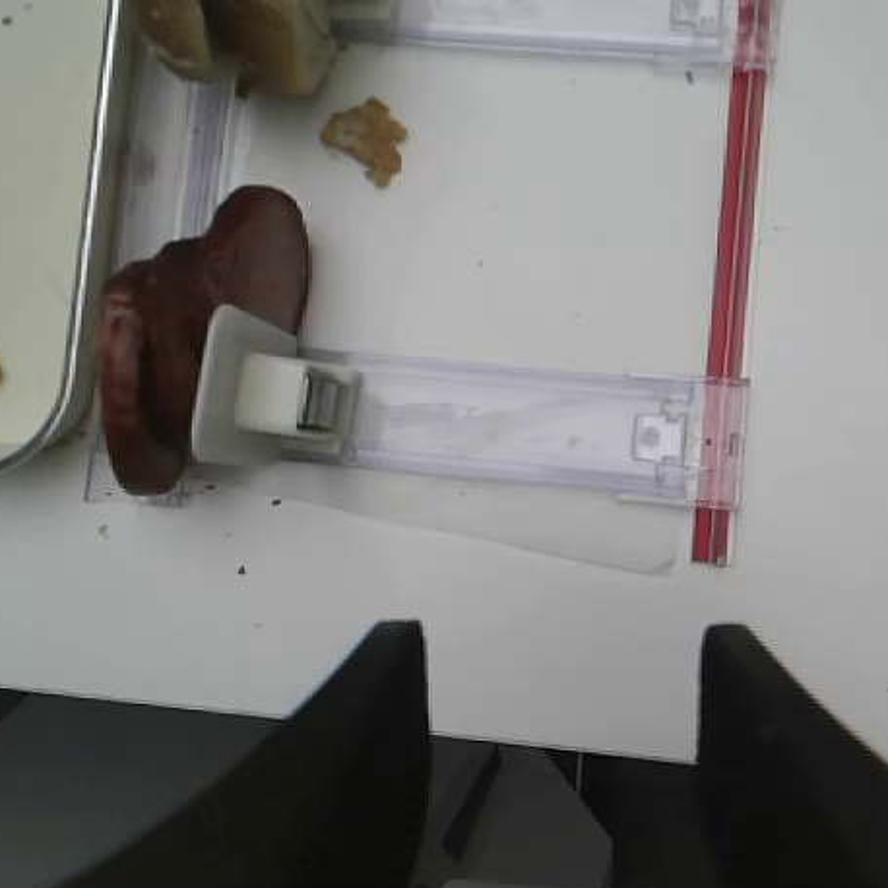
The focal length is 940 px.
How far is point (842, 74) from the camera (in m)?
0.284
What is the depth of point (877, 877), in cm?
6.7
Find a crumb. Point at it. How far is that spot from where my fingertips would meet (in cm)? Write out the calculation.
Where the fingertips would meet: pixel (564, 697), depth ≈ 11.9 cm
Crumb: pixel (363, 130), depth ≈ 29.0 cm
Ahead = object depth - fingertip depth = 29.0 - 11.9 = 17.1 cm
Right of the fingertips ≈ -6.1 cm
Down from the fingertips ≈ -12.6 cm
Straight-line distance = √(ahead² + right² + down²) = √(17.1² + (-6.1)² + (-12.6)²) = 22.1 cm
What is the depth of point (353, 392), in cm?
28.1
